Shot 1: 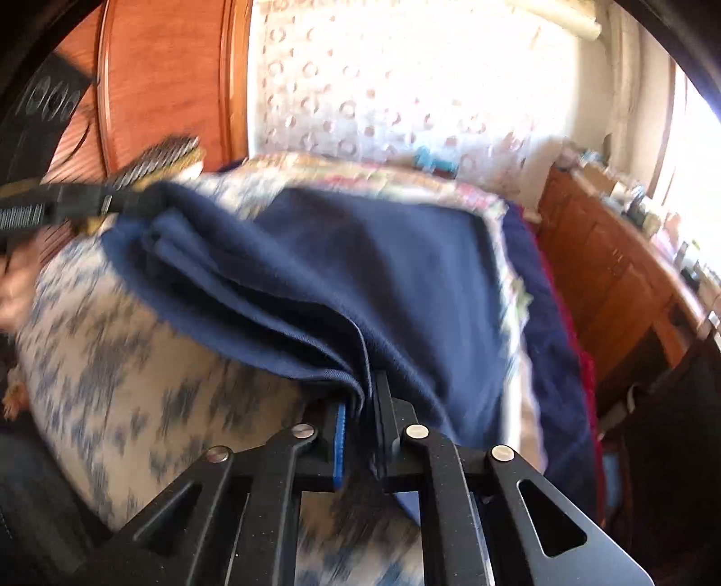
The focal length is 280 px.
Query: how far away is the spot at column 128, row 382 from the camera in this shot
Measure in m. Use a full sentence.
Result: The camera is separated from the spot at column 128, row 382 by 0.158 m.
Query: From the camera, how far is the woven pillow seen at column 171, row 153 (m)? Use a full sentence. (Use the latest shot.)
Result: Along the camera's viewing axis, the woven pillow seen at column 171, row 153 is 0.368 m out.
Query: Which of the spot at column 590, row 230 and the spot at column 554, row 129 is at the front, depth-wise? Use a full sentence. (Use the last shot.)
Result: Of the spot at column 590, row 230 and the spot at column 554, row 129, the camera is closer to the spot at column 590, row 230.
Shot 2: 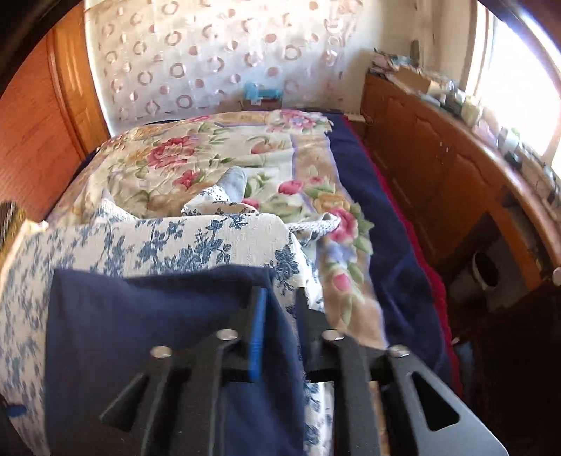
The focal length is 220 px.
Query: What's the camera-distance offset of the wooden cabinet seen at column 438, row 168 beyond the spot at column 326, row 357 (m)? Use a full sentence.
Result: The wooden cabinet seen at column 438, row 168 sits deeper in the scene than the spot at column 326, row 357, by 0.803 m.
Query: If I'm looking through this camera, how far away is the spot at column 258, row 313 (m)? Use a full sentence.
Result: Along the camera's viewing axis, the spot at column 258, row 313 is 0.092 m out.
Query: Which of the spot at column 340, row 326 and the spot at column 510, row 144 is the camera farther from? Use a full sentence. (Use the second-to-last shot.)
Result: Of the spot at column 340, row 326 and the spot at column 510, row 144, the more remote from the camera is the spot at column 510, row 144.
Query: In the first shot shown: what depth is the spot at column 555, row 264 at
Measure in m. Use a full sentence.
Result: The camera sees the spot at column 555, row 264 at a depth of 1.471 m.
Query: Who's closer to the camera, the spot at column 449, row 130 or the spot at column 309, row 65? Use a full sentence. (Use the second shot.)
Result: Comparing how far the spot at column 449, row 130 and the spot at column 309, row 65 are from the camera, the nearer is the spot at column 449, row 130.
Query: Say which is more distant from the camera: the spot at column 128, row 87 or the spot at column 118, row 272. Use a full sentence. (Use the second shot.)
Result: Comparing the spot at column 118, row 272 and the spot at column 128, row 87, the more distant object is the spot at column 128, row 87.
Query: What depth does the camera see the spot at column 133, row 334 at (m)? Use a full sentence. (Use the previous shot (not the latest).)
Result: The distance between the lens and the spot at column 133, row 334 is 0.187 m.
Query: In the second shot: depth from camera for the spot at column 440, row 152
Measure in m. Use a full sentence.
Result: The distance from the camera to the spot at column 440, row 152 is 0.834 m.
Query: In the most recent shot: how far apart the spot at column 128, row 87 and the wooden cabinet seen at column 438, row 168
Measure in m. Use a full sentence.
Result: The distance separating the spot at column 128, row 87 and the wooden cabinet seen at column 438, row 168 is roughly 2.353 m.
